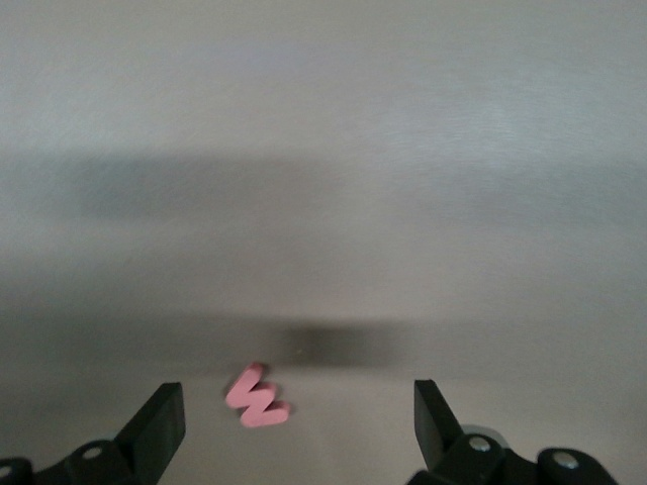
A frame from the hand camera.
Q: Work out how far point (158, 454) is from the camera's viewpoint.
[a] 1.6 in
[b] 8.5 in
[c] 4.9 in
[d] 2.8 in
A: [c] 4.9 in
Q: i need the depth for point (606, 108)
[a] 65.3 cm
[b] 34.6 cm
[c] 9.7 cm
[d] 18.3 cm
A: [d] 18.3 cm
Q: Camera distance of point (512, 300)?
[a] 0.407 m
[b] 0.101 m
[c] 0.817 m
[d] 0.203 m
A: [d] 0.203 m
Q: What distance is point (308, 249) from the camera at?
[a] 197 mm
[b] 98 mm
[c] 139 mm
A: [a] 197 mm
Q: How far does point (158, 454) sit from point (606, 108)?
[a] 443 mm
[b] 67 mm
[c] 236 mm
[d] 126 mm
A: [c] 236 mm
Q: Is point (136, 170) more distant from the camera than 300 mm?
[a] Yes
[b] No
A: [b] No
